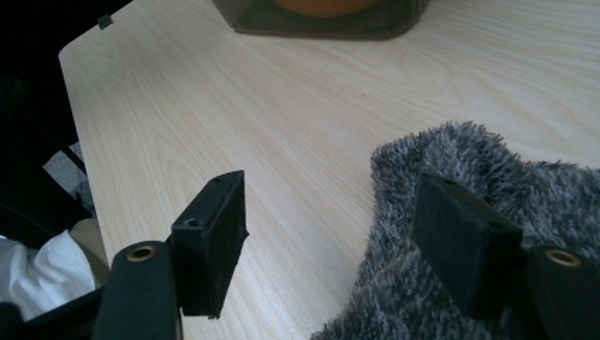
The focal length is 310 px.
Going straight from the box located at (326, 19) to the grey fuzzy cloth located at (487, 191) covers 7 inches.
Going straight from the spot at (511, 167) to the spot at (408, 284) covers 3 inches.
Going straight from the spot at (419, 250) to the spot at (399, 206) covers 2 inches.
Going straight from the spot at (191, 34) to the spot at (517, 241) covers 15 inches.
Measured from the camera, the box located at (326, 19) sits behind the spot at (195, 238) by 7 inches.
